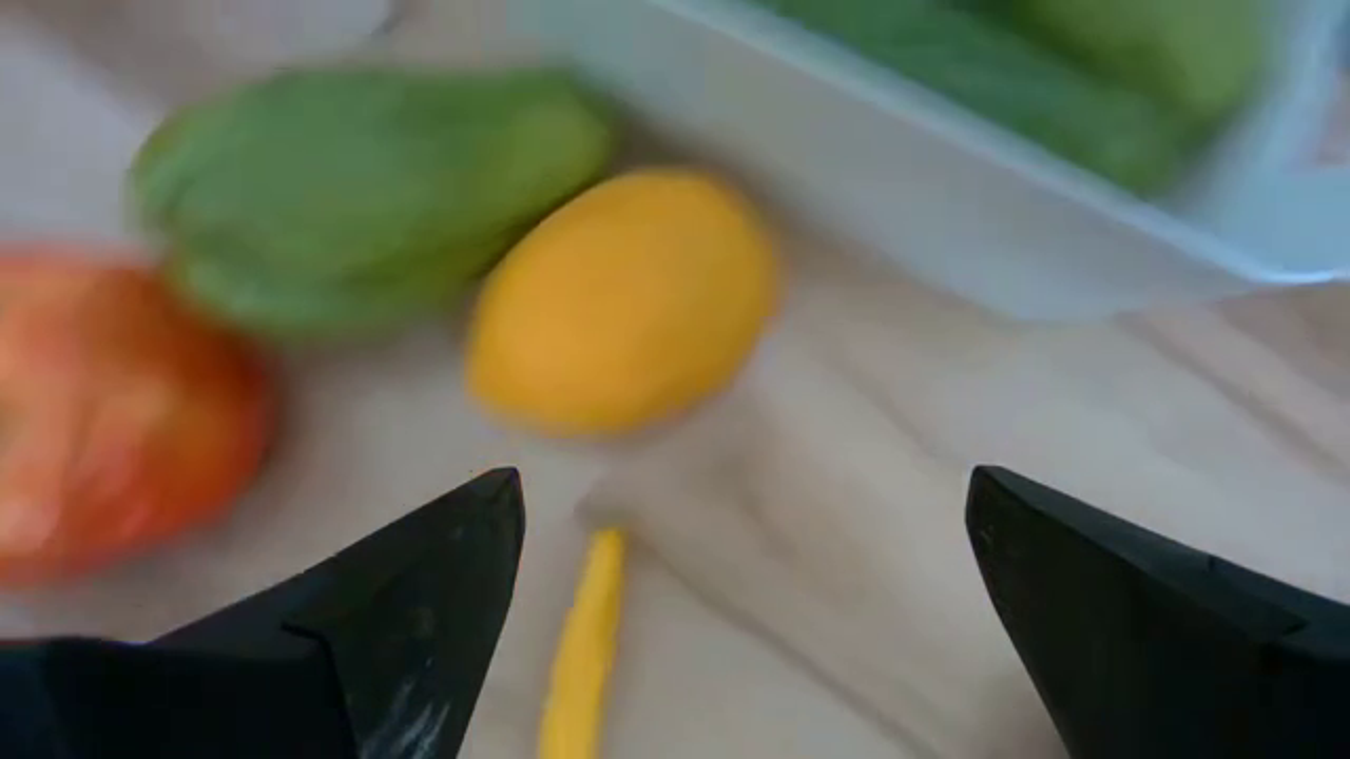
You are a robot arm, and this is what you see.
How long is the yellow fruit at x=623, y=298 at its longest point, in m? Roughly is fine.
0.08 metres.
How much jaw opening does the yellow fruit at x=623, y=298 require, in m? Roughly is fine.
0.05 metres.
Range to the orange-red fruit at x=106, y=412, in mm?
136 millimetres.
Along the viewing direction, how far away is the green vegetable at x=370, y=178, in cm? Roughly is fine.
14 centimetres.
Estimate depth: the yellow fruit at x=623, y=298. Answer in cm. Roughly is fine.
15 centimetres.
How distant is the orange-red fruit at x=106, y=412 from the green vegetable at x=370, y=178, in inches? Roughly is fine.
3 inches.
